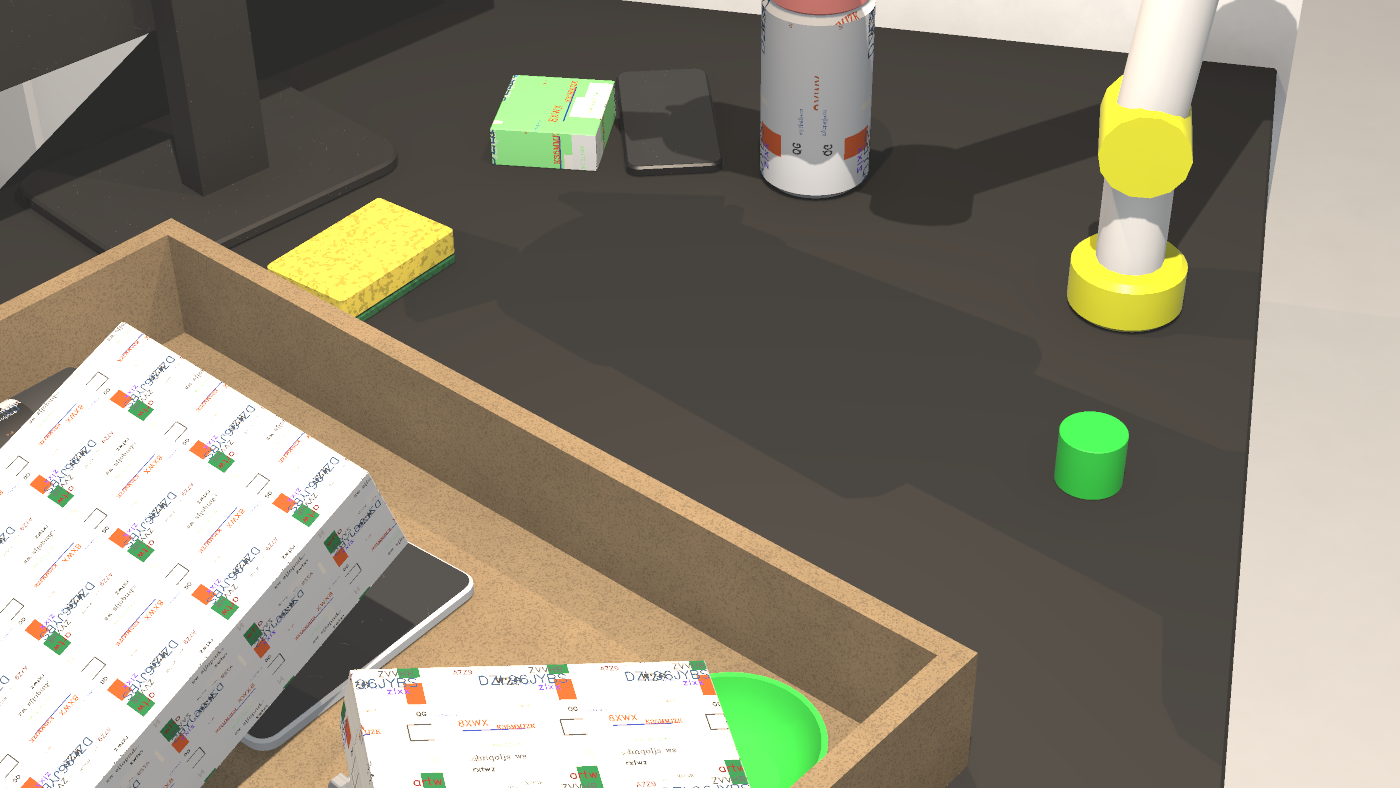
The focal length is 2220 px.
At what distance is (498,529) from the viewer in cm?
122.9

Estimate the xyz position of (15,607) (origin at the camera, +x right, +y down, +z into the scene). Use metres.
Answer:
(-0.318, 0.099, 1.028)

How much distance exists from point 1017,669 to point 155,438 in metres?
0.448

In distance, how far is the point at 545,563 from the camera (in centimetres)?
120.5

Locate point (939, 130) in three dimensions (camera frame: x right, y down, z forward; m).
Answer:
(0.172, -0.189, 1.589)

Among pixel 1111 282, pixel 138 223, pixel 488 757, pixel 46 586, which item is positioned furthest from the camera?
pixel 138 223

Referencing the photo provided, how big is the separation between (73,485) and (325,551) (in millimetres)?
131

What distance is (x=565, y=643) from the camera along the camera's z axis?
45.42 inches

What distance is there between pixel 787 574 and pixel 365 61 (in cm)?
74.4

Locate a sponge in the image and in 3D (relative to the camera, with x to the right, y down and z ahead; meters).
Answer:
[369,258], at (-0.210, -0.086, 1.409)

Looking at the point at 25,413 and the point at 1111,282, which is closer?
the point at 25,413

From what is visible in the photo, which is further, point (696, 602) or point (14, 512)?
point (696, 602)

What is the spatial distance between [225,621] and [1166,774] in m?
0.456

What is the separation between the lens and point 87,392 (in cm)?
108.9

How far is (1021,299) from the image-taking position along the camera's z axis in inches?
55.66

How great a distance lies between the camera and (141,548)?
1034 mm

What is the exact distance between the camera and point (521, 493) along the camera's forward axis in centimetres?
121.4

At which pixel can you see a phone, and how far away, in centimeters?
(668, 122), 158.4 centimeters

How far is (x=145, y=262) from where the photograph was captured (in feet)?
4.389
